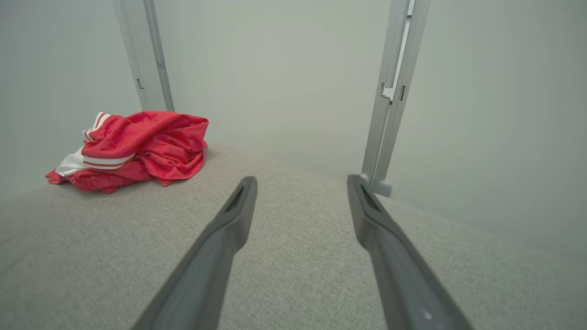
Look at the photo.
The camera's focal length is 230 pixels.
**Is the point at [263, 261] located more distant from the camera compared to the point at [55, 103]? True or false?**
False

**What is the direct line distance between the point at [330, 37] and the point at [66, 109] in centimeters?**
82.9

**the depth at the point at [66, 109] in centimeters?**
67.8

**Give me the direct distance from the point at [530, 24] to the point at [263, 261]. Answer in centimeters.**
60.5

**Let me know whether the point at [424, 104] is farther from the camera than 130 cm. True or false?**
False

**I'm trying to figure out if the point at [257, 249] or the point at [530, 24] is closer to the camera. Which?**
point at [257, 249]

**The point at [330, 37] — depth in centimeters?**
59.6

